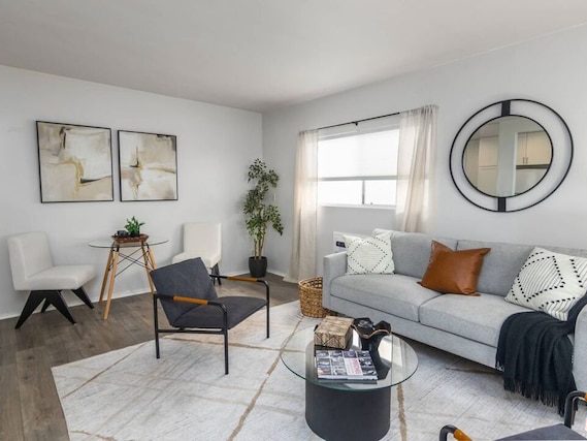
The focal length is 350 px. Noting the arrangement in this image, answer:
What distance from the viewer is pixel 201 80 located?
390cm

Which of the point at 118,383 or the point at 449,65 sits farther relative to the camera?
the point at 449,65

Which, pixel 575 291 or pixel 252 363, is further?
pixel 252 363

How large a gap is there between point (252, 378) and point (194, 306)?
2.53ft

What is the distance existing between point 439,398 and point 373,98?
3063 millimetres

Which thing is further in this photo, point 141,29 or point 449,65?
point 449,65

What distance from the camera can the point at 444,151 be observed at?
132 inches

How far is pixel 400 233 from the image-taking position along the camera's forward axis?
3479 millimetres

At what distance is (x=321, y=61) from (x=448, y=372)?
2.82 metres

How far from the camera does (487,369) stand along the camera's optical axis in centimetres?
250

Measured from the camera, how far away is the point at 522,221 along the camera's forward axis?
9.45ft

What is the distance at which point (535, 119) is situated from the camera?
9.10 ft

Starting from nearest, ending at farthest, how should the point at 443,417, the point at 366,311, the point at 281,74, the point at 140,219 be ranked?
1. the point at 443,417
2. the point at 366,311
3. the point at 281,74
4. the point at 140,219

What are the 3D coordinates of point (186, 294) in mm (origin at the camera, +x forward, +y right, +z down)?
(2785, -836, 581)

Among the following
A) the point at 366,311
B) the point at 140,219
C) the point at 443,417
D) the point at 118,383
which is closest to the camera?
the point at 443,417

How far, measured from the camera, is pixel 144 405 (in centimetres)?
216

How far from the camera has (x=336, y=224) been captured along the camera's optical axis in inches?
178

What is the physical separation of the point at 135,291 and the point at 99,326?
1125 mm

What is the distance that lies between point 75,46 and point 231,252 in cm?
320

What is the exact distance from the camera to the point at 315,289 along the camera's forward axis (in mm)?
3522

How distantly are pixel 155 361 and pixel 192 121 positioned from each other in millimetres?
3259

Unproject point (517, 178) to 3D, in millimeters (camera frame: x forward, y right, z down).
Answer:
(2882, 1874, -354)

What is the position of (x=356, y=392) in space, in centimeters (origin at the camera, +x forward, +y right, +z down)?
(172, 31, 84)
